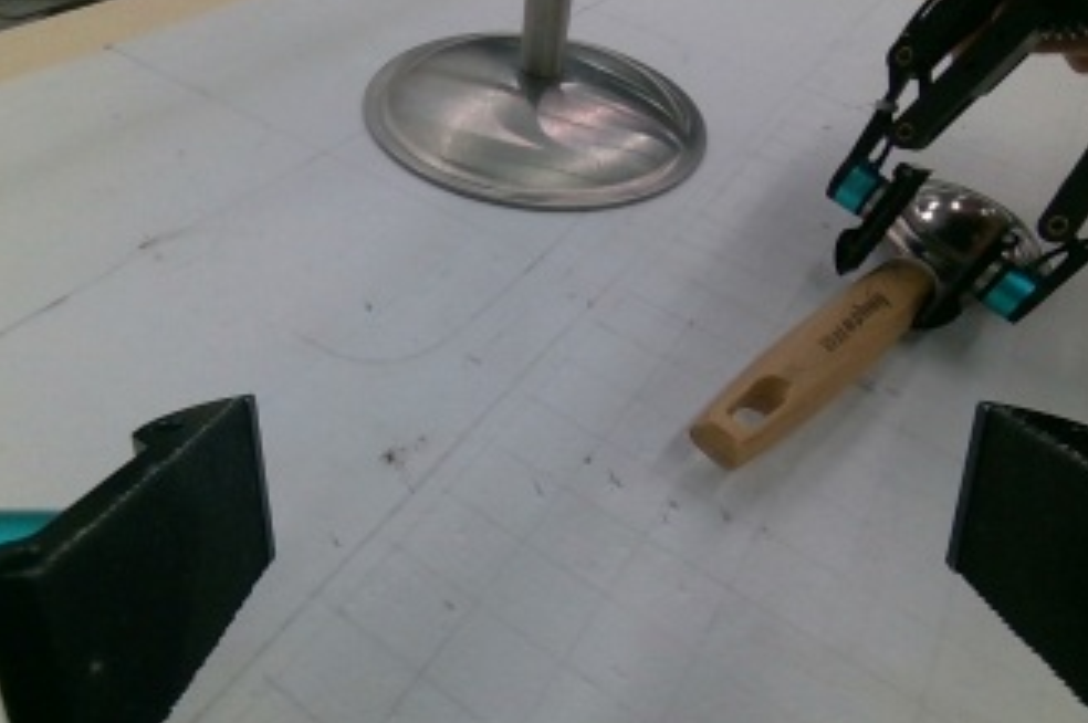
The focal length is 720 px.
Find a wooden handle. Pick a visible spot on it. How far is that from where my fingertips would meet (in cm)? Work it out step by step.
Where the fingertips would meet: at (599, 435), depth ≈ 11.4 cm
Wooden handle: at (847, 333), depth ≈ 21.3 cm
Forward = object depth − fingertip depth = 21.3 − 11.4 = 9.9 cm
Right of the fingertips ≈ 8.2 cm
Down from the fingertips ≈ -2.4 cm
Total distance = √(forward² + right² + down²) = √(9.9² + 8.2² + (-2.4)²) = 13.1 cm
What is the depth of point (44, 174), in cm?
25.6
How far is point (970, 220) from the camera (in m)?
0.236
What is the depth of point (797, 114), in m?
0.343
